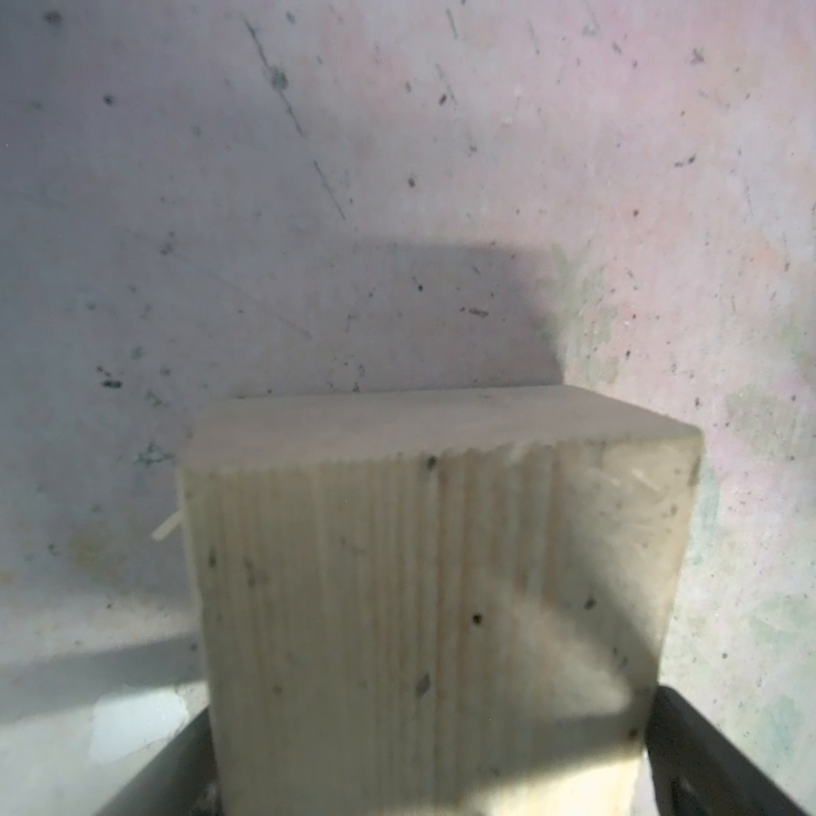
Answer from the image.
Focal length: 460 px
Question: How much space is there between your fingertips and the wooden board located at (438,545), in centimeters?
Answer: 4.8 cm

